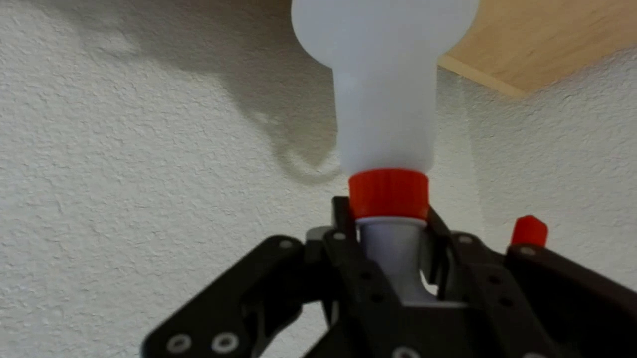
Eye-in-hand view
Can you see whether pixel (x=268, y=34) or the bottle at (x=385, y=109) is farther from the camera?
pixel (x=268, y=34)

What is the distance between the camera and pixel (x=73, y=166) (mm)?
320 mm

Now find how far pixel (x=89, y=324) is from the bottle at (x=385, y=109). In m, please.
0.297 m

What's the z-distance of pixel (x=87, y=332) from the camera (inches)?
11.6 in

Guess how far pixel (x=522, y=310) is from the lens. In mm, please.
87 mm

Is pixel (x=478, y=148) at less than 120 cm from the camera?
yes

